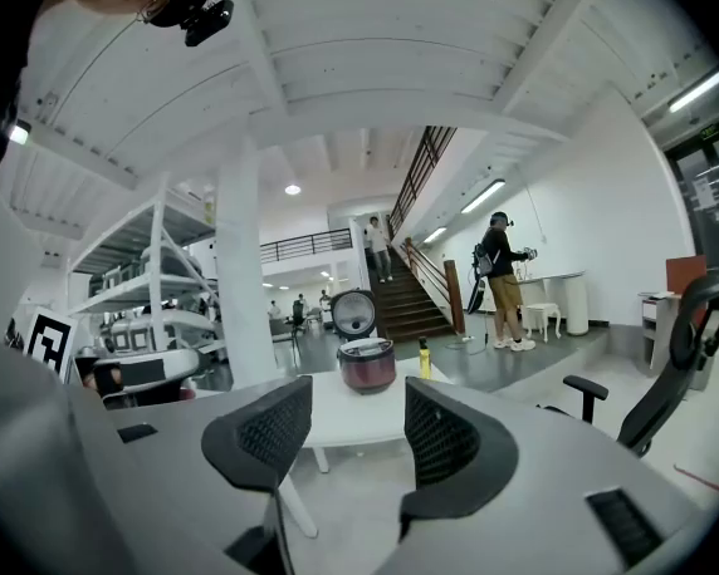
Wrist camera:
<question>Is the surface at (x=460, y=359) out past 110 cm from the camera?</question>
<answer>Yes.</answer>
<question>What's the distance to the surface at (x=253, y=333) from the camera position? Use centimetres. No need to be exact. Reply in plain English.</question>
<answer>From the viewpoint of this photo, the surface at (x=253, y=333) is 107 cm away.</answer>
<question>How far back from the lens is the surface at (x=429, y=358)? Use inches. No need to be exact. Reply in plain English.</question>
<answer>The range from the camera to the surface at (x=429, y=358) is 31 in.</answer>
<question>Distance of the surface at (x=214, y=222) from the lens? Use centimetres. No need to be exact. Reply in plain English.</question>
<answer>The surface at (x=214, y=222) appears at a camera distance of 114 cm.</answer>
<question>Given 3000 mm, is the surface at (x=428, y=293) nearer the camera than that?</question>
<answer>No.</answer>
